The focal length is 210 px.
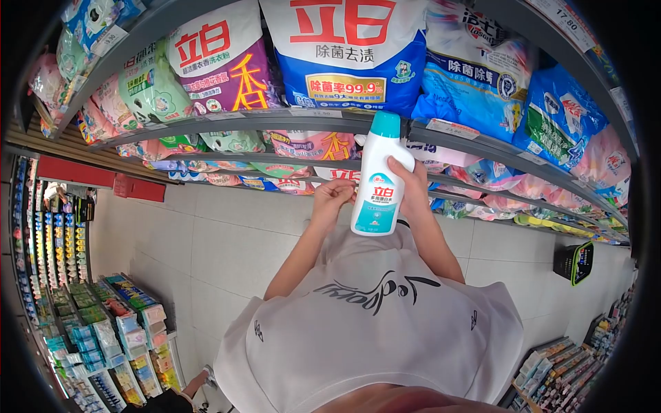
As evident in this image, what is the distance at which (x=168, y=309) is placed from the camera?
1.889m

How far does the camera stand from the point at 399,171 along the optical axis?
32.6cm

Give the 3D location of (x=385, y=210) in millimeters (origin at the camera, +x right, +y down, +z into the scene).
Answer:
(120, -3, 390)

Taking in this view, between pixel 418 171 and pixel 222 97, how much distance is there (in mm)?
401

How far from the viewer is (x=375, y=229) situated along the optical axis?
1.379ft

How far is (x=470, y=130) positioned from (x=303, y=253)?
0.423 m

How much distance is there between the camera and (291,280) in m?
0.447

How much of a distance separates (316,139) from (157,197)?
2.287m

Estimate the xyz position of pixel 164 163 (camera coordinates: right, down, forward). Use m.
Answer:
(-1.033, -0.313, 1.073)

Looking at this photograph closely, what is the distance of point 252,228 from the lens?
173.8 cm

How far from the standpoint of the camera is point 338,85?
27.1 centimetres

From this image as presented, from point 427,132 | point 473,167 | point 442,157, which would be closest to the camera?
point 427,132

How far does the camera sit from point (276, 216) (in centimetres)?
163.0

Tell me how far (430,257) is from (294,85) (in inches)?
15.81

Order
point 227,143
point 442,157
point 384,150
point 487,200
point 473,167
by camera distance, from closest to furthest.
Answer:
point 384,150 < point 442,157 < point 473,167 < point 227,143 < point 487,200

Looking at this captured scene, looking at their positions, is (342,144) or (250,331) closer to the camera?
(250,331)

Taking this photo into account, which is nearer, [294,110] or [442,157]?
[294,110]

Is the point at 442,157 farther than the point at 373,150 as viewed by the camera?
Yes

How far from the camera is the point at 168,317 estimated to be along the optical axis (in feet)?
6.217

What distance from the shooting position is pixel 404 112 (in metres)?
0.319

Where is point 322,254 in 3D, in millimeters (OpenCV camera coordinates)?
(1, 117, 578)

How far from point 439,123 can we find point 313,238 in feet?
1.125

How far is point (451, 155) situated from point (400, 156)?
7.81 inches
